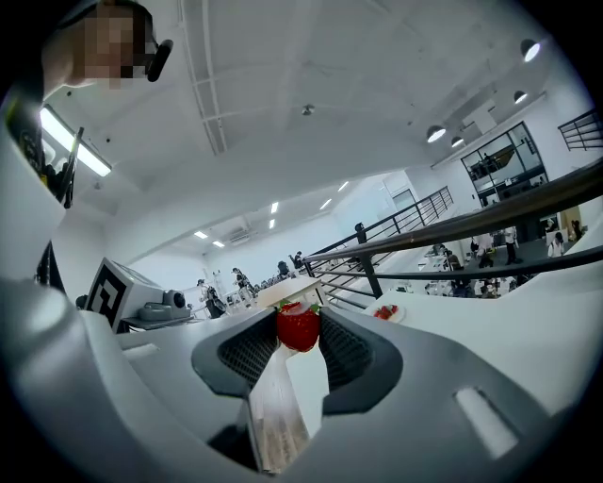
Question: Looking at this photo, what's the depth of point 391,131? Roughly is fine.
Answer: Approximately 3.6 m

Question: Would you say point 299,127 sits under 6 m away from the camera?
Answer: Yep

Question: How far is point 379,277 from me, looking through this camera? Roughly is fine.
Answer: Approximately 0.9 m

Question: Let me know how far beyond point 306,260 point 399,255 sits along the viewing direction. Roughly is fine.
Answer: Approximately 0.8 m

